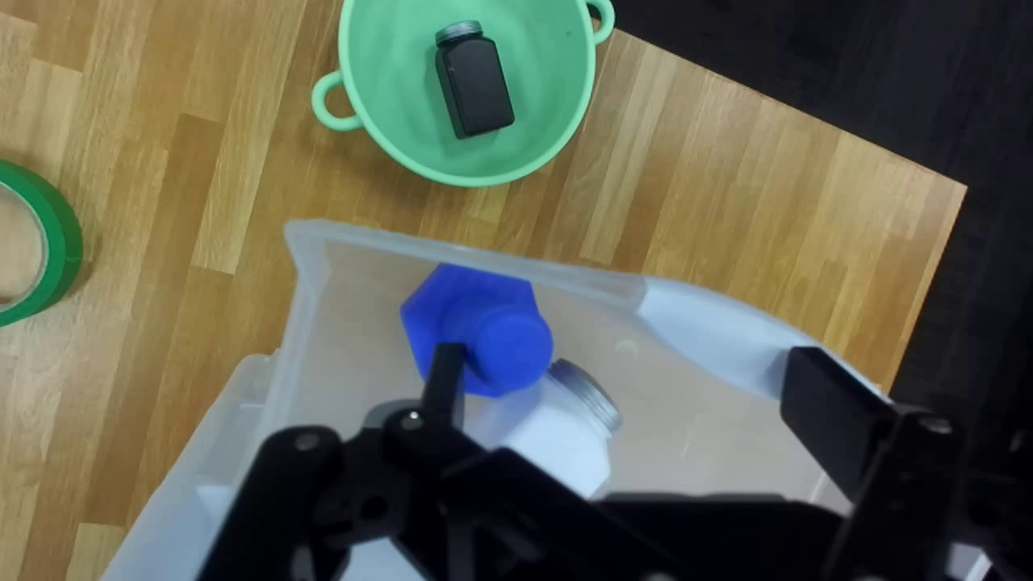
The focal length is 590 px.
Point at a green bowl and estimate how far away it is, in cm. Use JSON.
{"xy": [554, 80], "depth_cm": 41.0}
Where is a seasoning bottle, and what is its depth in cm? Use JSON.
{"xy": [558, 440], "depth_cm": 18.0}
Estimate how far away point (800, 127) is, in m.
0.49
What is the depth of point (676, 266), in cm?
48.1
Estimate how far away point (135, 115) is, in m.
0.37
